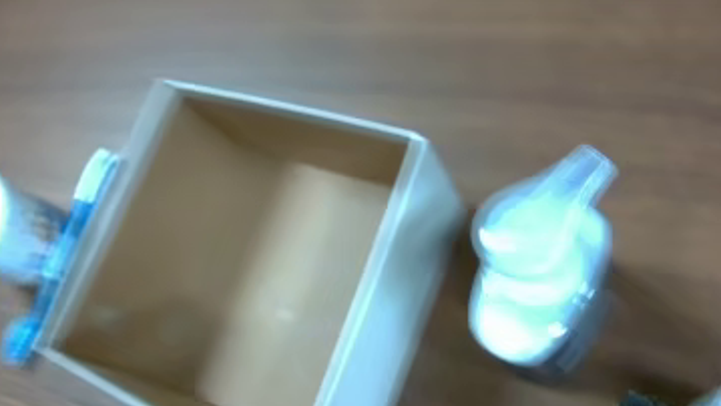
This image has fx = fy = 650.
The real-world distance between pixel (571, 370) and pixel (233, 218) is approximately 252 millimeters.
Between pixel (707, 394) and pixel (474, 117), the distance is 212 millimeters.
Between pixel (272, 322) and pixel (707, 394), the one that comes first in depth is pixel (707, 394).
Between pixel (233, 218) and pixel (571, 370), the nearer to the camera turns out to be pixel (571, 370).
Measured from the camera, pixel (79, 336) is 397 millimeters away.
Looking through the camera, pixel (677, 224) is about 384 millimeters away.
